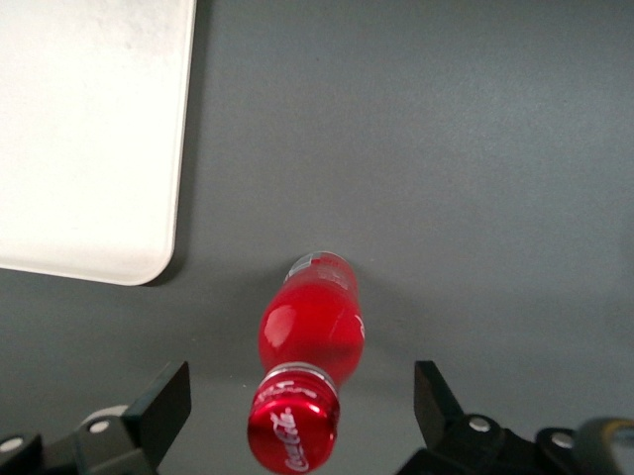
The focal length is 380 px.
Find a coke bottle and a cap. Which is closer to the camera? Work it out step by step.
Coke bottle: pixel (311, 329), depth: about 16.0 cm
Cap: pixel (293, 418), depth: about 11.6 cm
Depths: 11.6 < 16.0
Closer to the camera: cap
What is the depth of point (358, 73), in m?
0.277
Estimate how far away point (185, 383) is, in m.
0.139
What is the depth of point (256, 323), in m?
0.299
